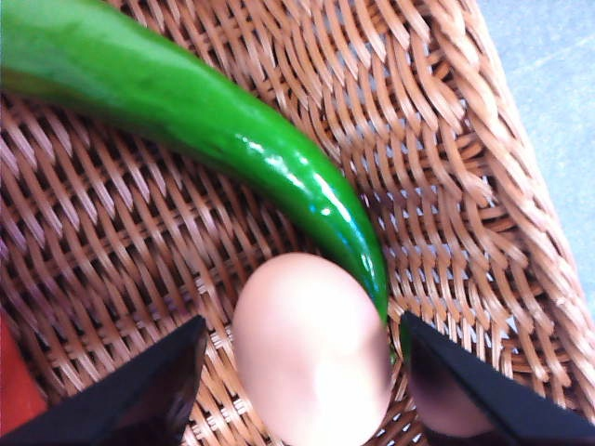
Prompt: How far is the pinkish-tan egg seen at 311,349 from where the picture was taken?
Response: Approx. 4.3 inches

Prompt: What's the camera depth reading for the point at 131,160?
Response: Approx. 5.1 inches

Prompt: For this image, determine the depth of the point at 533,218.
Response: Approx. 4.2 inches

Prompt: Answer this for the image: the point at 396,232 closer to the camera than the point at 394,68?
Response: No

